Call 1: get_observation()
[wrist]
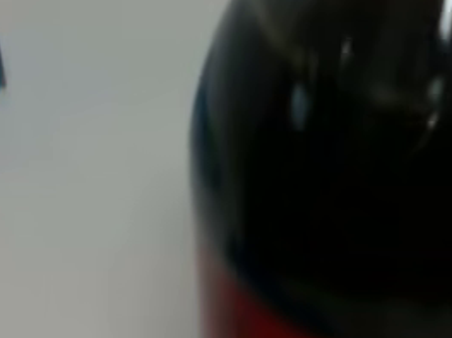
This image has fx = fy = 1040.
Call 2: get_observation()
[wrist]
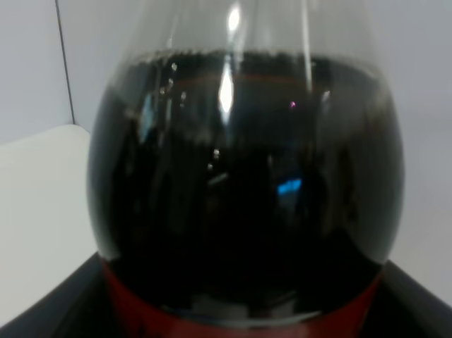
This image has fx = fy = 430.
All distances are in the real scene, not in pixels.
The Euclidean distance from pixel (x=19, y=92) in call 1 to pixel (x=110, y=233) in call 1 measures 10 centimeters.
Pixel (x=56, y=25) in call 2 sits 65 centimeters from the camera.
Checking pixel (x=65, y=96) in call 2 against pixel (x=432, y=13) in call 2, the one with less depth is pixel (x=432, y=13) in call 2.
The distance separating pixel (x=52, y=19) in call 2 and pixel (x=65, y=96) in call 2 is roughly 13 centimeters.
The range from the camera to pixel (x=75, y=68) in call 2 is 67 centimeters.
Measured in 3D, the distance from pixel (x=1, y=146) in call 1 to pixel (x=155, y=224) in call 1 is 8 centimeters.
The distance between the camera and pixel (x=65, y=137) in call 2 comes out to 71 centimeters.
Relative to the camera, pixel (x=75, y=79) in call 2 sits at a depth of 69 centimeters.
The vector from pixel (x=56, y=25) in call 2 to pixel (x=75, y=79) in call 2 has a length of 8 centimeters.
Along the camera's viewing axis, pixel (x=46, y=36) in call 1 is 48 centimeters out.
